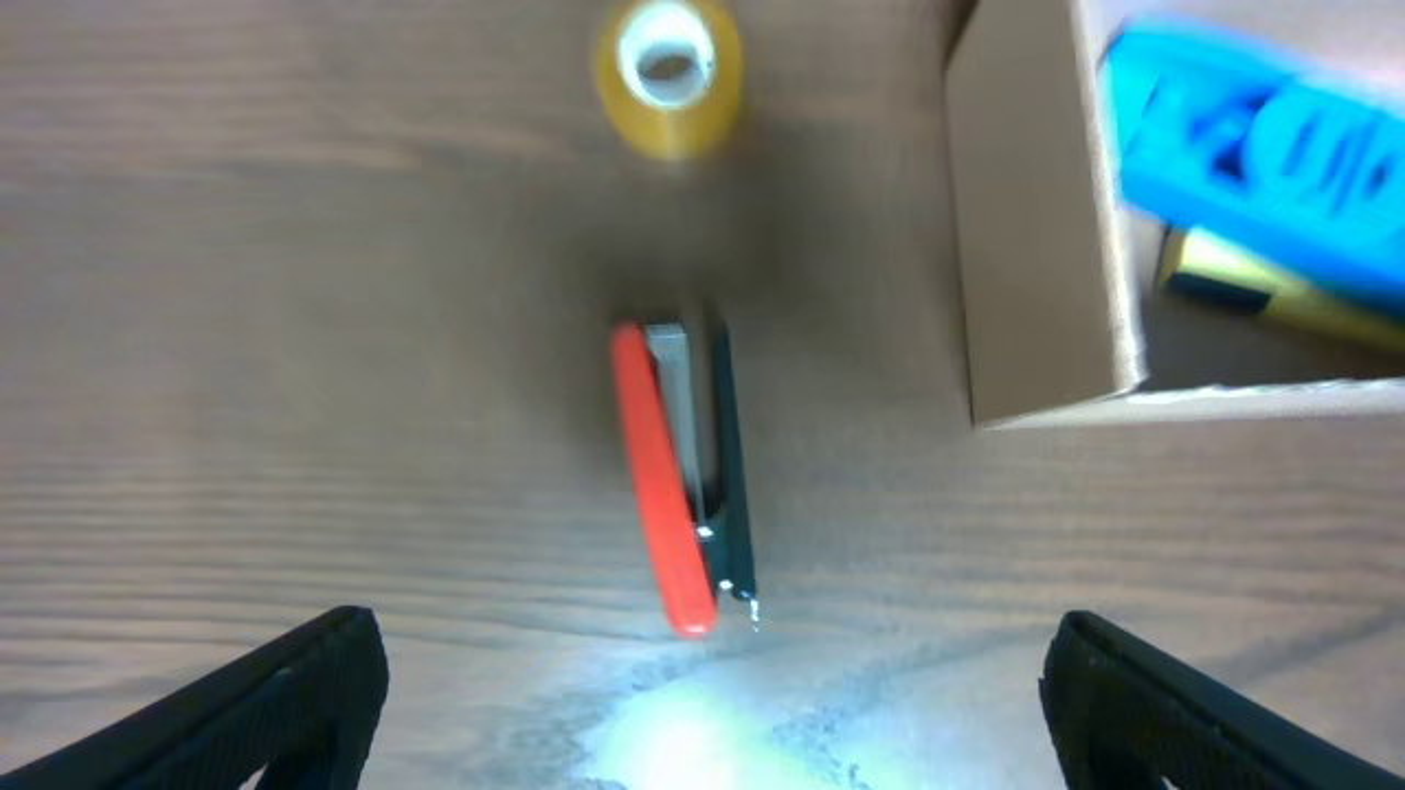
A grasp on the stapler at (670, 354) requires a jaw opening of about 3.6 cm.
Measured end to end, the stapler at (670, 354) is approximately 10.2 cm.
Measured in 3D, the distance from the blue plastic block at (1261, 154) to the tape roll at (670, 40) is 19.2 cm.
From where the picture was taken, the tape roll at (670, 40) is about 25.1 cm away.
